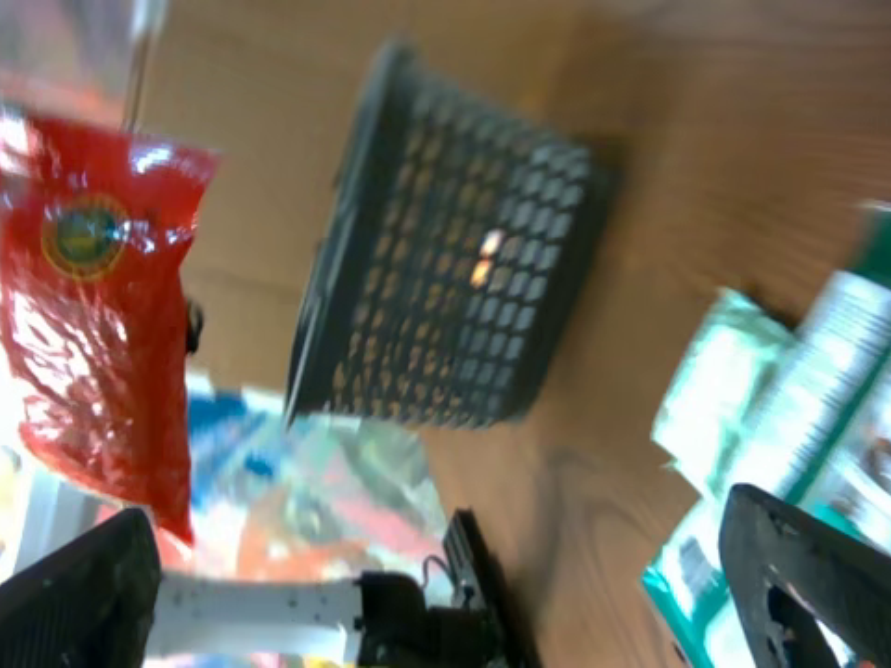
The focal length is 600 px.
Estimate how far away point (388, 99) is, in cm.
53.9
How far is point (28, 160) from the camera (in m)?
0.196
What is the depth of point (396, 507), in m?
1.269
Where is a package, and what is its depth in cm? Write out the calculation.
Position in the image: (739, 342)
Edges: (682, 474), (755, 304)
Size in pixels = sqrt((755 - 682)**2 + (474 - 304)**2) = 185 px
True size ~ 13.0 cm
Depth = focal length * true size / size in pixels = 600 * 13.0 / 185 = 42.2 cm
